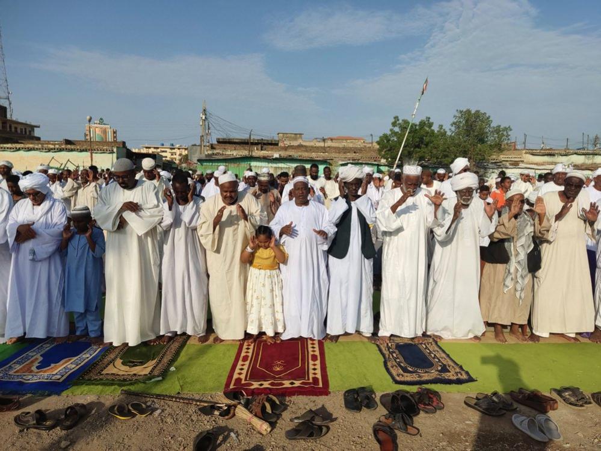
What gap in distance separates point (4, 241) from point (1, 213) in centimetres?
35

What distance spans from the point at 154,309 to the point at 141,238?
887mm

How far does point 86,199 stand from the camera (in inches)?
366

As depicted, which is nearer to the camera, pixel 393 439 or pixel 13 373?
pixel 393 439

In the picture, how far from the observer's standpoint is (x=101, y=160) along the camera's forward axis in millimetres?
22734

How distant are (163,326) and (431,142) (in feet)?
83.4

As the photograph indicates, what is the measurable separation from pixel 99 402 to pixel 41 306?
1814mm

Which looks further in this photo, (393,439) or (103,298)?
(103,298)

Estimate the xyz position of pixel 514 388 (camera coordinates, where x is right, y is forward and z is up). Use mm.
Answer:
(2120, 3693, -1614)

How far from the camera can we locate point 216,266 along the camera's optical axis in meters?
4.44

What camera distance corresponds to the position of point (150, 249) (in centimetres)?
443

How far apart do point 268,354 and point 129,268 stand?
1.88 m

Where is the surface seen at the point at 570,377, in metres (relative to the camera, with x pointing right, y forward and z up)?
(2.84, 3.92, -1.60)

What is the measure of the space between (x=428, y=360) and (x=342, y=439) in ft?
5.37

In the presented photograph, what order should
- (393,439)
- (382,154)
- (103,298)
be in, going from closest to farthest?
(393,439), (103,298), (382,154)

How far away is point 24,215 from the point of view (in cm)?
450

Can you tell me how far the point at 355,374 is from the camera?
388 cm

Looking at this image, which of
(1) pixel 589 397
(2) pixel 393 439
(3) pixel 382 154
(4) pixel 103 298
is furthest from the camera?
(3) pixel 382 154

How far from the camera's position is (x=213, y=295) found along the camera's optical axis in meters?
4.48

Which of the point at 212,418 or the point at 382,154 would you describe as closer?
the point at 212,418

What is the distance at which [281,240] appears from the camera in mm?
4484

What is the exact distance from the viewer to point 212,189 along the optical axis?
870cm

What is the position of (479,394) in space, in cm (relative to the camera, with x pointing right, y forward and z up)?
(165, 345, -156)
